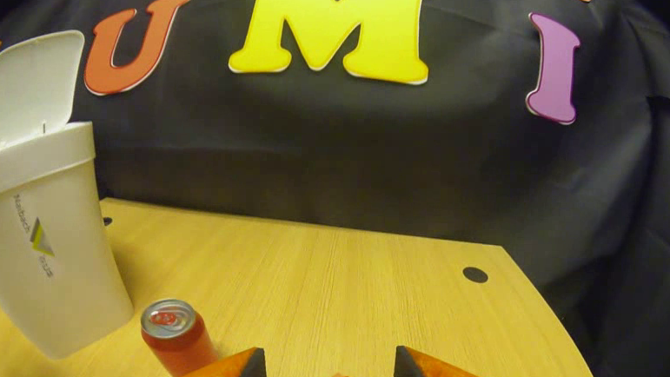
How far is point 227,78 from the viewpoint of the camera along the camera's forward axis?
496 mm

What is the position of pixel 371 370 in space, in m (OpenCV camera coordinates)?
(0.047, 0.253, 0.270)

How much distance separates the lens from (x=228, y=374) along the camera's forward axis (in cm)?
9.3

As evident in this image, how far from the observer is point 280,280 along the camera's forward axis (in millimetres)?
436

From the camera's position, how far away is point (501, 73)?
1.509ft

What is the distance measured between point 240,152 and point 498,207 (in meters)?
0.607

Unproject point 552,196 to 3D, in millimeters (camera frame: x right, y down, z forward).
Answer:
(561, -4, 558)

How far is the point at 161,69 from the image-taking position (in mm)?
494

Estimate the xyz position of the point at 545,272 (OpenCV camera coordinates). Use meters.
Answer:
(0.678, 0.269, 0.658)

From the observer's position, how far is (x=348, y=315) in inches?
14.54

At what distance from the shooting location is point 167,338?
168 millimetres

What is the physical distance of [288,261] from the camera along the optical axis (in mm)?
493

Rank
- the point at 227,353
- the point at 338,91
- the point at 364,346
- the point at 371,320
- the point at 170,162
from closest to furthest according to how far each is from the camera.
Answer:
the point at 227,353 < the point at 364,346 < the point at 371,320 < the point at 338,91 < the point at 170,162

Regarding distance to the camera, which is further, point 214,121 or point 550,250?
point 550,250

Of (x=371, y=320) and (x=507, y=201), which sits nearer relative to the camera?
(x=371, y=320)

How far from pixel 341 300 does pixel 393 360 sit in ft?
0.463

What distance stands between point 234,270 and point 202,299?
92mm

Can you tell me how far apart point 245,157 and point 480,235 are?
23.45 inches

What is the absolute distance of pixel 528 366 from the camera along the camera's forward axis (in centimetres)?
25.8

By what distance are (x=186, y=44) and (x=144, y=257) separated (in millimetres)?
524

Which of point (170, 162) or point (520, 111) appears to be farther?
point (170, 162)

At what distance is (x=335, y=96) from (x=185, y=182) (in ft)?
1.329

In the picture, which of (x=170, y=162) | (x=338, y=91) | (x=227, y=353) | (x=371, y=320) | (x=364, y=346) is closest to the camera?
(x=227, y=353)
